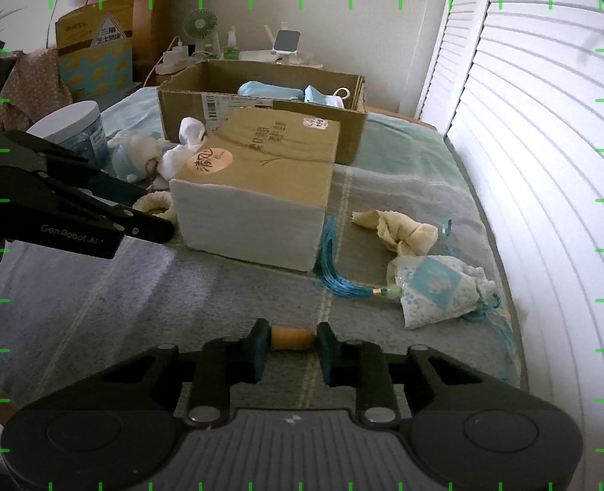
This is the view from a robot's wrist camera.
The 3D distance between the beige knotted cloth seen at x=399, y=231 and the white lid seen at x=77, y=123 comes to 309 mm.
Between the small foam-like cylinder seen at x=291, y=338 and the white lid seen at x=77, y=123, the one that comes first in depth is the small foam-like cylinder.
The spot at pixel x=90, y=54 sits 564 mm from the camera.
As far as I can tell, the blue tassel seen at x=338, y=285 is 189 mm from the camera.
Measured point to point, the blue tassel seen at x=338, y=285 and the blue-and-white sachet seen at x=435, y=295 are 63 mm apart.
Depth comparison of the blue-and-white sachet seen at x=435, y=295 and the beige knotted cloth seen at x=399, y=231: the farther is the beige knotted cloth.
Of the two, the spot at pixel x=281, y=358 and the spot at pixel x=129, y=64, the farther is the spot at pixel x=129, y=64.
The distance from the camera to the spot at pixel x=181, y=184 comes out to 164 mm.
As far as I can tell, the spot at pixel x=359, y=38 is 778 mm from the camera.
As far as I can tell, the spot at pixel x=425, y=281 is 176 mm from the camera.
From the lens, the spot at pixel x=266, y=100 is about 266 mm away.
